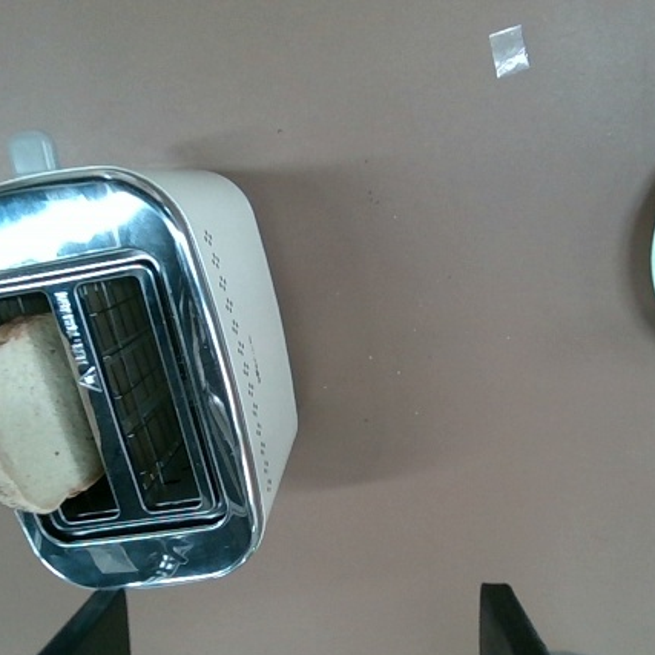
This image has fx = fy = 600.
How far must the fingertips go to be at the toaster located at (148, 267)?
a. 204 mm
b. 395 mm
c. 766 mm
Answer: a
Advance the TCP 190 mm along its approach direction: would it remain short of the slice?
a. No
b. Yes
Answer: a
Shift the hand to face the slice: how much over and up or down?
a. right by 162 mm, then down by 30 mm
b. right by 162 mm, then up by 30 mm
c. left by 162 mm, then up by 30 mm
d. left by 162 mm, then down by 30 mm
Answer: c
